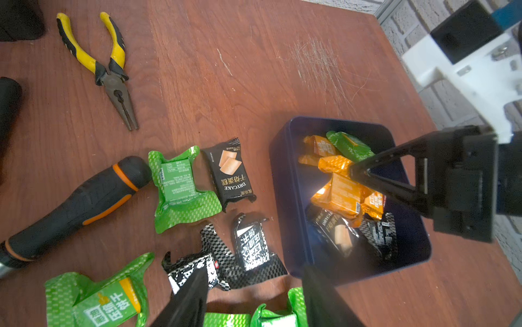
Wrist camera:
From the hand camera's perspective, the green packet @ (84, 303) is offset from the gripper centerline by 71 millimeters down.
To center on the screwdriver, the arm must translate left.
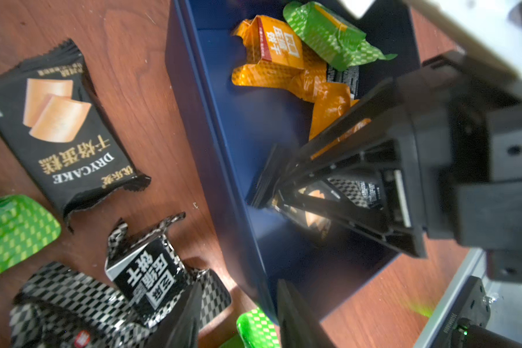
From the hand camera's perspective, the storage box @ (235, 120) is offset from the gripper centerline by 57 millimeters up.
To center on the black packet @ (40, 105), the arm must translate left.
